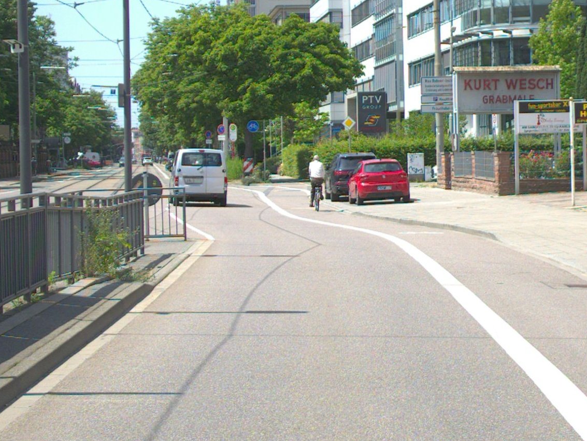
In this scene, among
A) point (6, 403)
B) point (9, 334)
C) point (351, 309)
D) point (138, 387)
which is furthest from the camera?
point (351, 309)

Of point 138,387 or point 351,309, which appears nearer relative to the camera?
point 138,387

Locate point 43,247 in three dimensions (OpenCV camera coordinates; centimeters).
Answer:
(-223, 23, 1594)

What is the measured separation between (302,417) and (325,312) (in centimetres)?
666

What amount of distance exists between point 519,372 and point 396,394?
4.31ft

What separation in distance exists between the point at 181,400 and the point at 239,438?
1.44 meters

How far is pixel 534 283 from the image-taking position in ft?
67.5

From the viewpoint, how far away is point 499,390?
11293mm

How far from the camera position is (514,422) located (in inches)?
395

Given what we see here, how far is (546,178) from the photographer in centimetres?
5453

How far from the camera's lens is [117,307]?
16.0 meters

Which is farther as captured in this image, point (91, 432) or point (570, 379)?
point (570, 379)

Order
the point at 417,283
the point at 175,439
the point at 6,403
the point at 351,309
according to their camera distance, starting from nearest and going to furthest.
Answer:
1. the point at 175,439
2. the point at 6,403
3. the point at 351,309
4. the point at 417,283

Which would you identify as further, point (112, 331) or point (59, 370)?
point (112, 331)

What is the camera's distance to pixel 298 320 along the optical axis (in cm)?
1607

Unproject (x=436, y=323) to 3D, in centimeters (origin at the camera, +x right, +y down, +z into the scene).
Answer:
(127, 90, 1571)

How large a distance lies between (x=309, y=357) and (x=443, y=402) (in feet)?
7.96

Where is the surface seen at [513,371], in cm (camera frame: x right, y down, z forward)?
(152, 104, 1225)

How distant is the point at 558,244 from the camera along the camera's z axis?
2903 centimetres

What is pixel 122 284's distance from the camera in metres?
18.5

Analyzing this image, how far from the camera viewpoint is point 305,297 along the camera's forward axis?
1851cm

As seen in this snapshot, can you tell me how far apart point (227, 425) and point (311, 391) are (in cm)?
149

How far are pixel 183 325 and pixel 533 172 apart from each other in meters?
39.8
